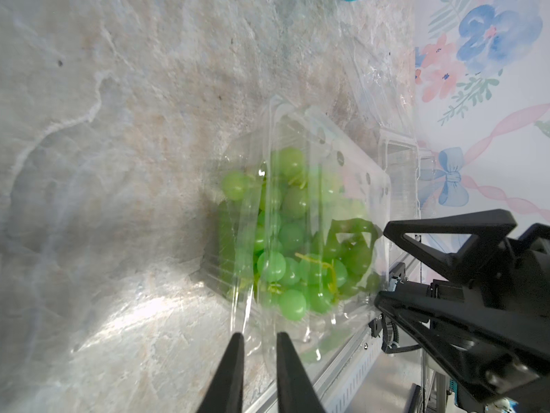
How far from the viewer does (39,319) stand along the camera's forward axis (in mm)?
93

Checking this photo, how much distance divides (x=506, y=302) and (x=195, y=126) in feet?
0.751

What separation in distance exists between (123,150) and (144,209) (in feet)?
0.102

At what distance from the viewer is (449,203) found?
2.079ft

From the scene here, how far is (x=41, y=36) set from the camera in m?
0.094

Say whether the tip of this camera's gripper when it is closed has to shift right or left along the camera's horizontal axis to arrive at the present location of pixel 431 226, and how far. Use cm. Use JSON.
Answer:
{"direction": "right", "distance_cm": 11.9}

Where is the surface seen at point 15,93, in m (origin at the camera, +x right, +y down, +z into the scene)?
(-0.106, -0.043, 0.088)

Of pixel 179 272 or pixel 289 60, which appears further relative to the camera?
pixel 289 60

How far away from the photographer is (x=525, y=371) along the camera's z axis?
0.345ft

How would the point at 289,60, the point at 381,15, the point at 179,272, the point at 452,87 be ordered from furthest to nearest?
the point at 452,87
the point at 381,15
the point at 289,60
the point at 179,272

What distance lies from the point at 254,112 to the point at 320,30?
149 millimetres

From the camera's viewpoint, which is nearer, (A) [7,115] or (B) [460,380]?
(A) [7,115]

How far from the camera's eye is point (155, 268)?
0.130m

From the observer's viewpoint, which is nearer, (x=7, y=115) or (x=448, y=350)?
(x=7, y=115)

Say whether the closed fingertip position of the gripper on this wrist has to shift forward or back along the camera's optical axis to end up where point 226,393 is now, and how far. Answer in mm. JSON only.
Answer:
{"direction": "back", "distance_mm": 32}

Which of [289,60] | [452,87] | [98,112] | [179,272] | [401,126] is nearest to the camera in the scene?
[98,112]

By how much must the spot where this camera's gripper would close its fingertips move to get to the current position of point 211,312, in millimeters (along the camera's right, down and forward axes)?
(-39, 18, 65)

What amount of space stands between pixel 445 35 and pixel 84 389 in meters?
0.864

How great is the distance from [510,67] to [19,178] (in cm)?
81.8

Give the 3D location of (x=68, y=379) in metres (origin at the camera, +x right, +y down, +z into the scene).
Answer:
(-0.097, 0.076, 0.100)

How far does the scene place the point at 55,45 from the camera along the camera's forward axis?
0.097 m

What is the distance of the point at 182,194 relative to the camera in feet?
0.468

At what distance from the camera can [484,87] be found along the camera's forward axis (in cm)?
57.4

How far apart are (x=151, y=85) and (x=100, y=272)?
0.098 meters

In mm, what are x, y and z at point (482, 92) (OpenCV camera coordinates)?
(483, -249, 577)

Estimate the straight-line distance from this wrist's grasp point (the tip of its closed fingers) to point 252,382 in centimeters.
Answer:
13.0

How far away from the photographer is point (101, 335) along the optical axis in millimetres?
110
